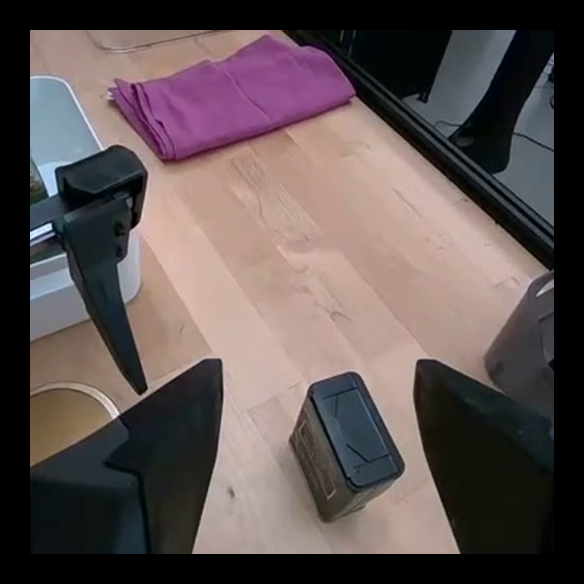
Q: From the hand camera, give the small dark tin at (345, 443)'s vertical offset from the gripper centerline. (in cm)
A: You need 9 centimeters down.
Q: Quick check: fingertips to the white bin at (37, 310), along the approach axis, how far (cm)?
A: About 19 centimeters.
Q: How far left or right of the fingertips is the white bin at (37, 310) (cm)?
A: 17 centimeters to the left, approximately.
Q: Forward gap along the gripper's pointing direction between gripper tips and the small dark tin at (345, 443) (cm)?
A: It's 10 centimeters.
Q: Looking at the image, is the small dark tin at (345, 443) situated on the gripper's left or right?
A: The small dark tin at (345, 443)? right.
